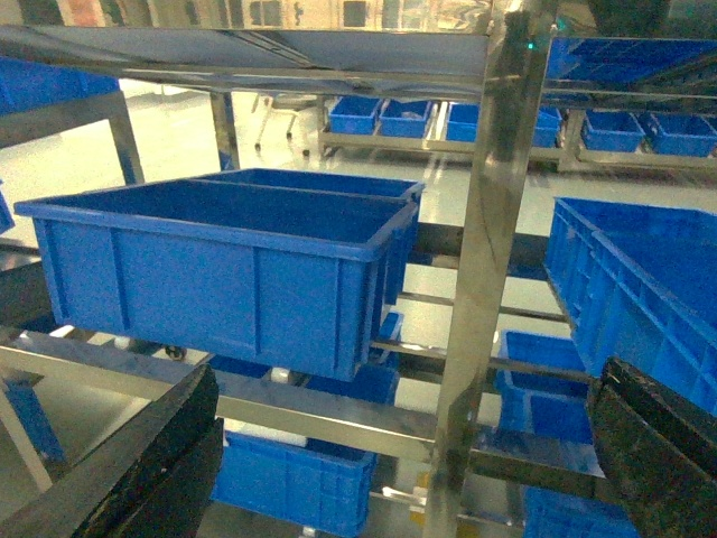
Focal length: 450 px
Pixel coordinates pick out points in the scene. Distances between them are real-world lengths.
> Work out how far the spot at (492, 98) is from the spot at (623, 376). Tell me briefly.
approx 25.9 cm
> The spot at (320, 59): more than 20 cm from the lens or not? (Y/N)
Y
> What is the distance between the camera and the spot at (623, 376)? Tell me briefly.
Around 8.9 cm.
> Need the closer of the spot at (287, 448) and the spot at (119, 145) to the camera. Tell me briefly.
the spot at (287, 448)
> How far apart are the spot at (320, 59) and the spot at (119, 145) in real space, point to point? Tell me briefly.
I get 93.8 cm.
> In this picture, how far from the camera is the spot at (492, 98)? Tell me briefly.
The camera is 30.4 cm from the spot at (492, 98).
> How far is the spot at (214, 99) from me, looking through this camera? Tell me briefly.
Depth: 110.6 cm.
> Range to the spot at (106, 107)? Tell me briefly.
Looks like 109.8 cm.
